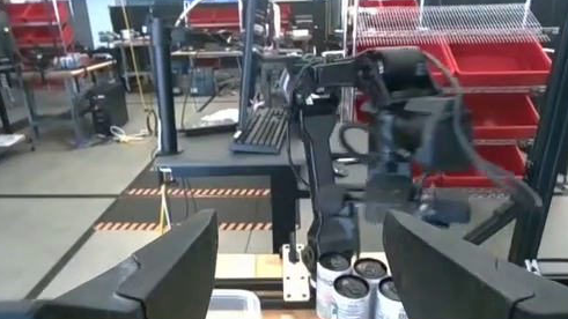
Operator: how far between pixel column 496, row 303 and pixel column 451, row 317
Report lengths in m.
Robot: 0.015 meters
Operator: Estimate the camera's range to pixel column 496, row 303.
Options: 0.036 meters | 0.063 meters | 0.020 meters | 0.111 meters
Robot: 0.063 meters
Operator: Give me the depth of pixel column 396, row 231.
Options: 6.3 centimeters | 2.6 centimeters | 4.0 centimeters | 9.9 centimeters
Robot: 9.9 centimeters
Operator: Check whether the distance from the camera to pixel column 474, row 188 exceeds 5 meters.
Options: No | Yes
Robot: No
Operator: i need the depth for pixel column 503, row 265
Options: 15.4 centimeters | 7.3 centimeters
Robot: 7.3 centimeters
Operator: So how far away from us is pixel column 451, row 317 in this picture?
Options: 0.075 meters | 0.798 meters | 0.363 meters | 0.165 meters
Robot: 0.075 meters
